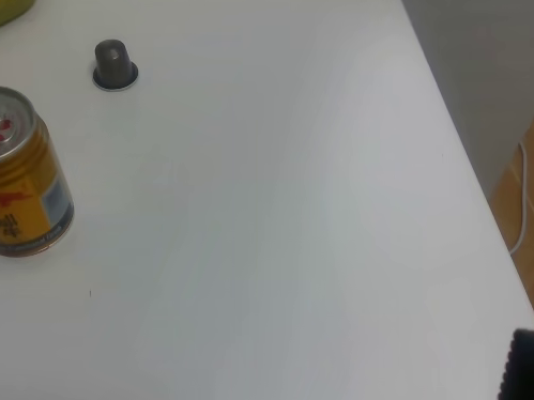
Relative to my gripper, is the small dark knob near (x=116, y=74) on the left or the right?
left
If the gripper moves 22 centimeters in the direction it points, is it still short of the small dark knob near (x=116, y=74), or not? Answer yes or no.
yes
